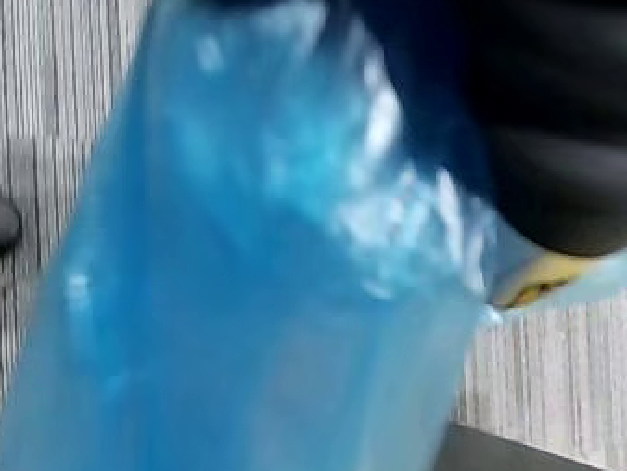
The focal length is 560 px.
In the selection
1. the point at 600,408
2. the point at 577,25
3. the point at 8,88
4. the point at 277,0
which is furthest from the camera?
the point at 600,408

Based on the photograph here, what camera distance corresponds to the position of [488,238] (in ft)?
0.26

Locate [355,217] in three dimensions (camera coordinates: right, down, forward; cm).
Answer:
(0.6, -0.3, 8.2)

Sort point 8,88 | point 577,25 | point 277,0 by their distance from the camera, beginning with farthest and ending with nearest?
point 8,88 → point 277,0 → point 577,25

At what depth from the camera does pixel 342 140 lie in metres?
0.08

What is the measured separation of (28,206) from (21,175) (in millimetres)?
30

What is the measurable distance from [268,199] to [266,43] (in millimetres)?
22

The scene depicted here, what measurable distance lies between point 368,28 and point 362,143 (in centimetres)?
1.5

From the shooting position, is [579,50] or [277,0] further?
[277,0]

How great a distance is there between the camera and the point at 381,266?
3.21 inches

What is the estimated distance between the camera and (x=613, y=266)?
8.2 centimetres

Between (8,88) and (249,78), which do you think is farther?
(8,88)

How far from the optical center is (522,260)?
0.264 feet

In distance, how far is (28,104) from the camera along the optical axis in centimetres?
58.1

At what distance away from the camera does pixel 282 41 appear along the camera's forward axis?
0.247 ft

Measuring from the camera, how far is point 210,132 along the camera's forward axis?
8.5 cm

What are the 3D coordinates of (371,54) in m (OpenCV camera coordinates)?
(0.008, -0.024, 0.073)

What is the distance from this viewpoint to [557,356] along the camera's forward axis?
795 mm

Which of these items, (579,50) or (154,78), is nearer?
(579,50)

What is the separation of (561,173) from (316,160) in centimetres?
3.4

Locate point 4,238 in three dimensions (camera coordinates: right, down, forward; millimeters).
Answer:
(-274, 2, 560)
